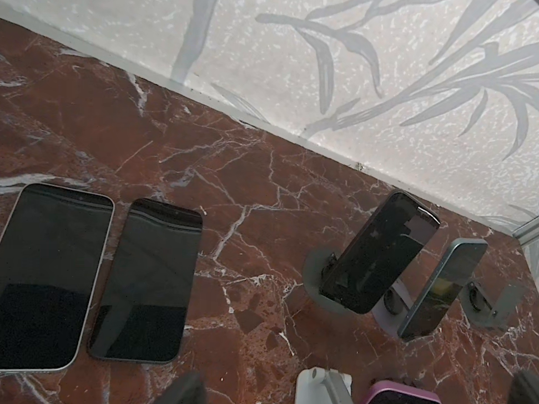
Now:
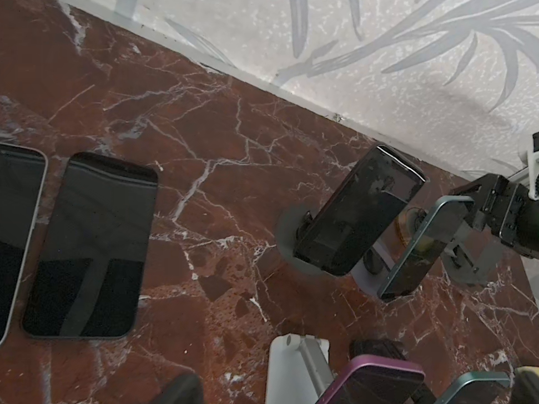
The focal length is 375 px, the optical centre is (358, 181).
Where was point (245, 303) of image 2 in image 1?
[274, 337]
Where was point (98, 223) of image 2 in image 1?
[152, 260]
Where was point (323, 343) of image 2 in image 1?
[346, 377]
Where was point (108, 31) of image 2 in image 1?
[165, 96]
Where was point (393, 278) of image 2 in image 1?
[412, 317]
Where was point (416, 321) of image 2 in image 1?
[435, 362]
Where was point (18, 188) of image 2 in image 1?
[91, 229]
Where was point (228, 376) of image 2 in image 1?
out of view
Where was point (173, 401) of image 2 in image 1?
on the gripper
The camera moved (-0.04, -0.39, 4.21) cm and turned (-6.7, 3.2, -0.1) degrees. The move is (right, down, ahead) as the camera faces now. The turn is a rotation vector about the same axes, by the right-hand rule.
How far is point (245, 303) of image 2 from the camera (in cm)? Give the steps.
Same point in image 1: (274, 337)
Lens distortion: small, but non-square pixels can throw off triangulation
Depth ≈ 37.4 cm
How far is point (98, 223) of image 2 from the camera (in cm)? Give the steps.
Same point in image 1: (152, 260)
Lens distortion: small
With the camera's turn undone = (152, 260) rotated by (6.7, -3.2, 0.1) degrees = (128, 217)
Parallax in x = 128 - 98 = 30 px
Pixels from centre = 128 - 358 = -230 px
Depth = (focal length × move right - pixels from centre × move ahead) / parallax = (375 × (-0.04) - (-230) × 4.21) / 30 = (-15 - (-968.3)) / 30 = 953.3 / 30 = 31.8 cm
